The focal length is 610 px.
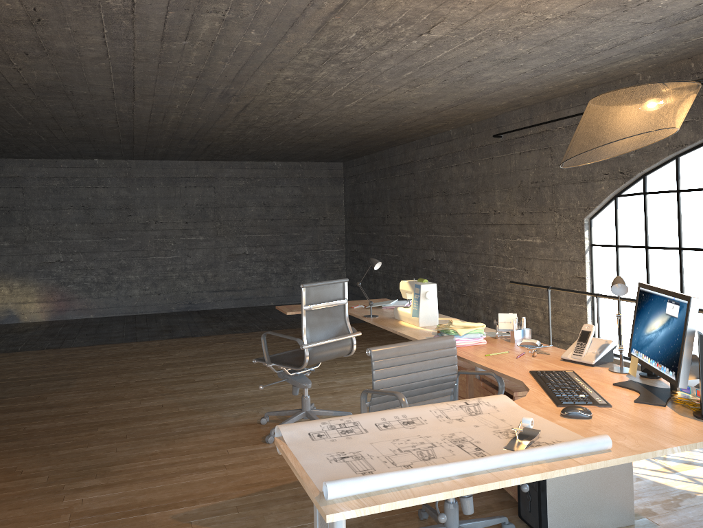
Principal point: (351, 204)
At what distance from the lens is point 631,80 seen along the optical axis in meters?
4.84

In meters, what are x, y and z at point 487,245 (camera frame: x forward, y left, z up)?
(6.85, -1.53, -0.45)

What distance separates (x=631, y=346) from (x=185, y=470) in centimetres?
250

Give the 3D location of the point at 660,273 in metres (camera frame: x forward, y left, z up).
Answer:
(20.83, -10.61, -2.37)

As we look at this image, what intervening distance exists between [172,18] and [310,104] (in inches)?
101

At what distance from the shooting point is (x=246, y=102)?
5.58m

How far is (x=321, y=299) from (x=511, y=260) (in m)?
3.06

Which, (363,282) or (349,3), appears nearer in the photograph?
(349,3)

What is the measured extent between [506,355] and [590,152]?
1.07 m

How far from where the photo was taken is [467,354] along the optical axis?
2989 millimetres

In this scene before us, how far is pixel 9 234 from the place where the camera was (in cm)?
956

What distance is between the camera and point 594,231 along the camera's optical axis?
92.5ft

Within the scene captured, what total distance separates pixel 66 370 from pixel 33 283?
4324 mm

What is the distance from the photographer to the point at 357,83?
4902 mm

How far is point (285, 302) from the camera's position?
1103cm

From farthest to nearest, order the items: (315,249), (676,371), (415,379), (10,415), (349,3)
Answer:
(315,249) > (10,415) > (349,3) > (415,379) > (676,371)

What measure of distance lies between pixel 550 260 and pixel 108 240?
7297 millimetres

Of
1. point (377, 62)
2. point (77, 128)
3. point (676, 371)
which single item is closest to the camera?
point (676, 371)

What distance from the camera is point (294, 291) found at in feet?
36.4

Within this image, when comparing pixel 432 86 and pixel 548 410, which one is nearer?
pixel 548 410

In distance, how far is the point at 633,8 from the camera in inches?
129

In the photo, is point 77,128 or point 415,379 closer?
point 415,379

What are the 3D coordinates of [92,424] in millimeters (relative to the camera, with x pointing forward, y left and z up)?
(4321, 1848, -1563)
